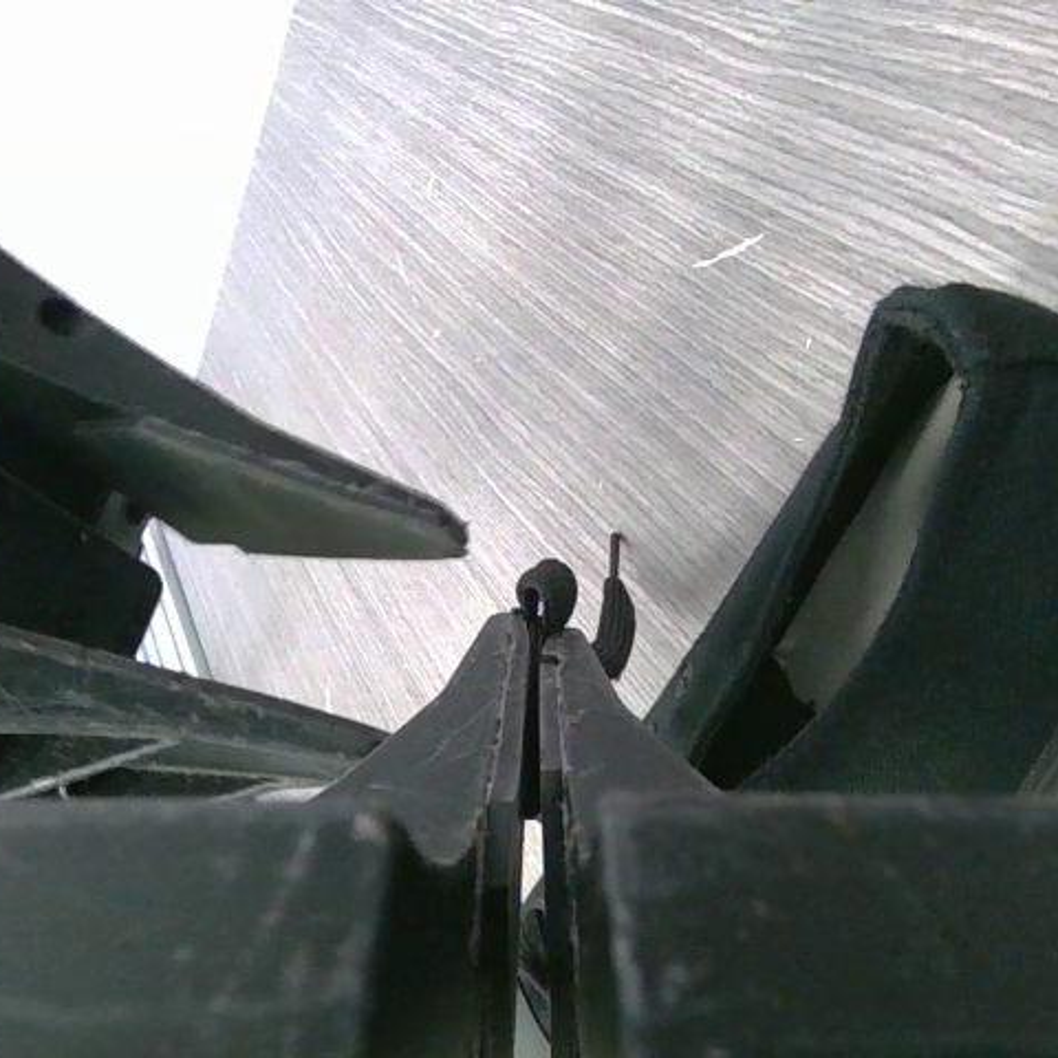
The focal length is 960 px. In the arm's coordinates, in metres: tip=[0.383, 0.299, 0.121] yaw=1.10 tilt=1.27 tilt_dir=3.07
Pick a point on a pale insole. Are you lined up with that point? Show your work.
Pale insole: pixel (832, 633)
Spot straight below the gripper: (741, 653)
Gap right in the picture ≈ 0.017 m
Gap up in the picture ≈ 0.003 m
Picture right, in the arm's axes = (cos(yaw), sin(yaw)) = (cos(1.10), sin(1.10)) = (0.454, 0.891)
Picture up, in the arm's axes = (-sin(yaw), cos(yaw)) = (-0.891, 0.454)
Move = gap right * picture right + gap up * picture up = 0.017 * (0.454, 0.891) + 0.003 * (-0.891, 0.454) = (0.005, 0.017) m
Goal = tip + move = (0.383, 0.299) + (0.005, 0.017) = (0.388, 0.316) m
Distance to move = sqrt(0.005^2 + 0.017^2) = 0.018 m
Lined up (within 0.02 m)? 0.018 < 0.02, so yes
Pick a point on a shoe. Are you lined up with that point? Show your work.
Shoe: pixel (979, 578)
Spot straight below the gripper: (741, 653)
Gap right in the picture ≈ 0.047 m
Gap up in the picture ≈ 0.009 m
Picture right, in the arm's axes = (cos(yaw), sin(yaw)) = (cos(1.10), sin(1.10)) = (0.454, 0.891)
Picture up, in the arm's axes = (-sin(yaw), cos(yaw)) = (-0.891, 0.454)
Move = gap right * picture right + gap up * picture up = 0.047 * (0.454, 0.891) + 0.009 * (-0.891, 0.454) = (0.013, 0.046) m
Goal = tip + move = (0.383, 0.299) + (0.013, 0.046) = (0.396, 0.345) m
Distance to move = sqrt(0.013^2 + 0.046^2) = 0.048 m
Lined up (within 0.02 m)? 0.048 >= 0.02, so no
